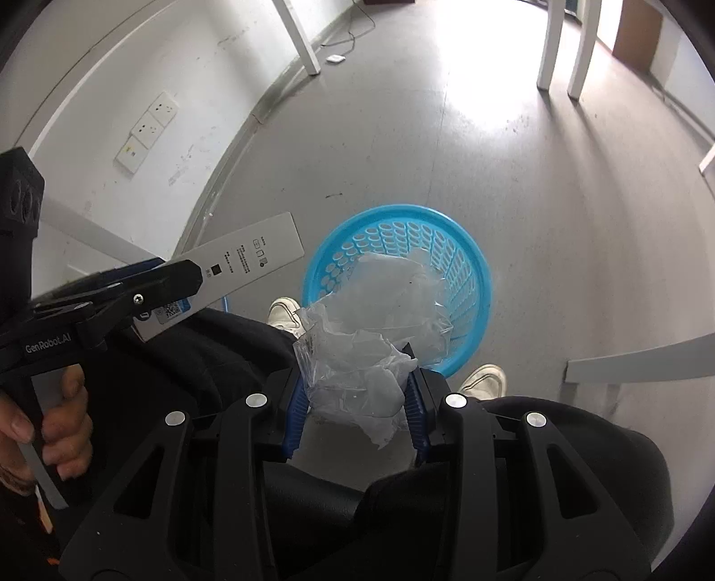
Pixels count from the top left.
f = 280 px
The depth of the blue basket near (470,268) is 38.5 cm.
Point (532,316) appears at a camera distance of 54.0 cm.
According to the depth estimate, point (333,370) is 11.3 cm from the camera.
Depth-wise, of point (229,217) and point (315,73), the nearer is point (229,217).
